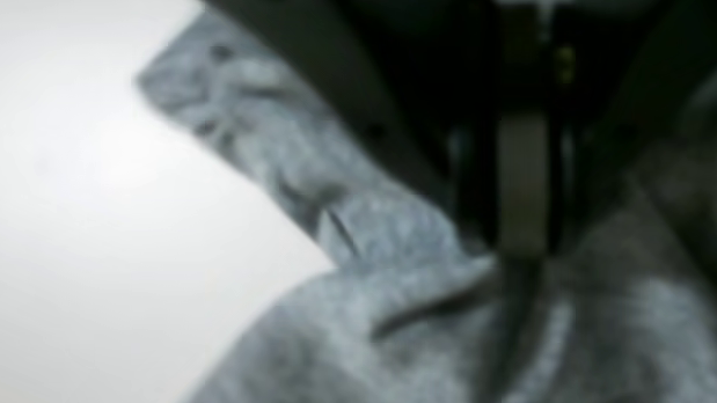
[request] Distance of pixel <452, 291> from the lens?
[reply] Estimated at 147 mm.
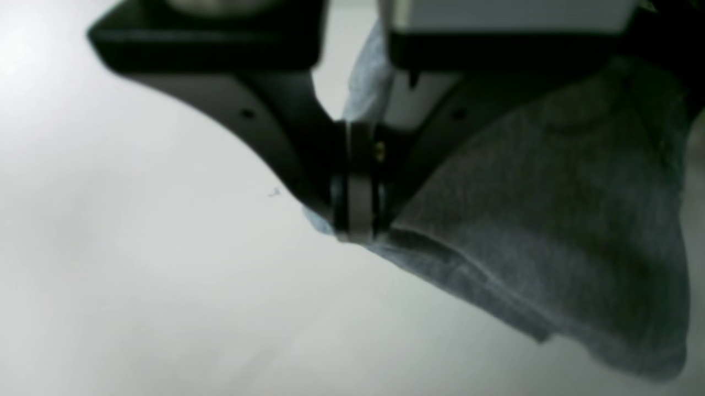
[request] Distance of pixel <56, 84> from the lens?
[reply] Estimated at 153 mm.
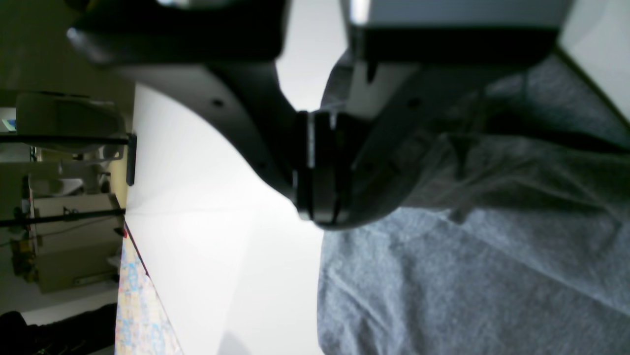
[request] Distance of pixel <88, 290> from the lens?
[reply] Estimated at 3411 mm.
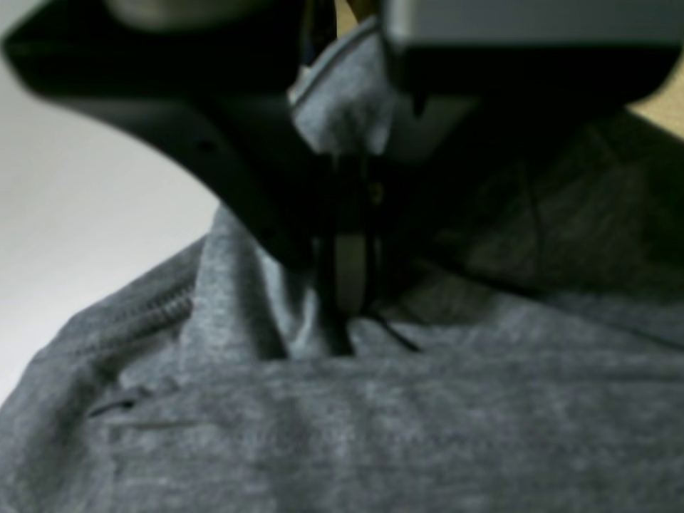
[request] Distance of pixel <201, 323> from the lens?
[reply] Estimated at 118 mm.
